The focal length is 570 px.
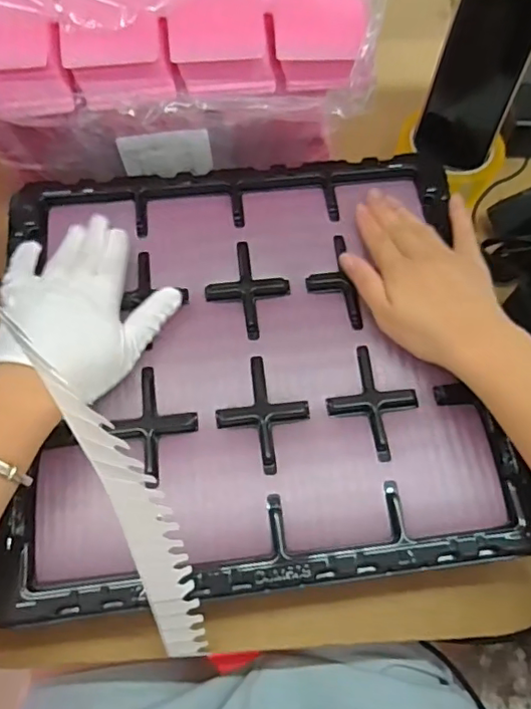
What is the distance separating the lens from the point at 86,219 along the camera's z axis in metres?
0.474

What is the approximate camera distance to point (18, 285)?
40.3 cm

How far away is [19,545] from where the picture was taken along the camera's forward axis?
0.368 metres

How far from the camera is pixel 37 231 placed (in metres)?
0.469

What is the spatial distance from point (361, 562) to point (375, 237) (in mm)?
253

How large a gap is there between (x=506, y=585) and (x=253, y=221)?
1.174 ft

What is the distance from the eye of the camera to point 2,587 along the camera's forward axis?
1.186 feet

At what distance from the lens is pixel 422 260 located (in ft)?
1.428

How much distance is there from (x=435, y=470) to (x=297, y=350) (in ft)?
0.434

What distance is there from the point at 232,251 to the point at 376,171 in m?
0.155

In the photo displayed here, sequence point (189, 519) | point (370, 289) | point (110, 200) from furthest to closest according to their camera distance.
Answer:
point (110, 200)
point (370, 289)
point (189, 519)

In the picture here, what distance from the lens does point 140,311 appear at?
417 mm

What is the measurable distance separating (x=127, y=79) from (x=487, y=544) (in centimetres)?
44.0

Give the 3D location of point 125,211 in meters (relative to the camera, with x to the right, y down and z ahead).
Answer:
(-0.118, -0.121, 0.480)

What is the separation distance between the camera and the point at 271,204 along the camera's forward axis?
49.5 centimetres

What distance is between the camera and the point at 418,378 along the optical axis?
42.7 cm

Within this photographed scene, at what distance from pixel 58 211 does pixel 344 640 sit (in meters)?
0.409

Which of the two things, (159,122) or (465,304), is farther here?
(159,122)

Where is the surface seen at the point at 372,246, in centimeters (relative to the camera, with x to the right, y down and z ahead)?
(8.8, -8.8, 46.2)

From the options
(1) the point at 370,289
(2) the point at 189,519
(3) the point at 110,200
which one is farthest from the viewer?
(3) the point at 110,200

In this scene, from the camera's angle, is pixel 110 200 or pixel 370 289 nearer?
pixel 370 289

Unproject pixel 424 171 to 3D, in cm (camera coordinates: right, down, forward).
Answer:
(14.2, -16.4, 50.9)

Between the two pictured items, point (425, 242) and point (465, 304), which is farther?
point (425, 242)
